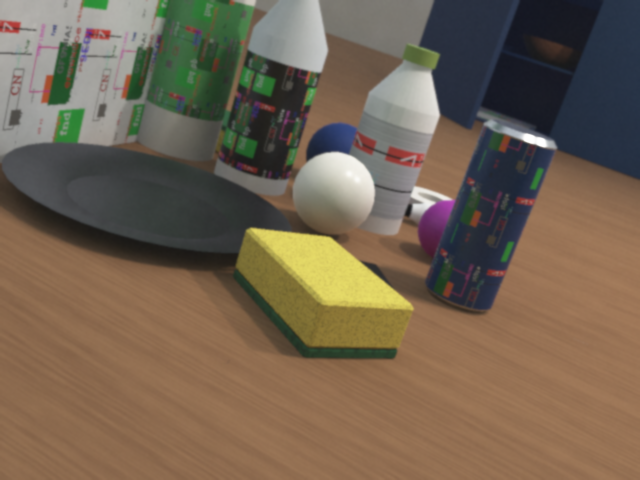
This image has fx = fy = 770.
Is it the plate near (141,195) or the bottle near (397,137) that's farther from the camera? bottle
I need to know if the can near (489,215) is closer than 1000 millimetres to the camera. Yes.
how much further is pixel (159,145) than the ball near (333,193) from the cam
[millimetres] 119
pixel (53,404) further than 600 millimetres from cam No.
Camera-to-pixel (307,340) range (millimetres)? 410
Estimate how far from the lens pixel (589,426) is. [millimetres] 443
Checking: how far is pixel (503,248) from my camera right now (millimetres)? 546
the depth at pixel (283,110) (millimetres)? 669
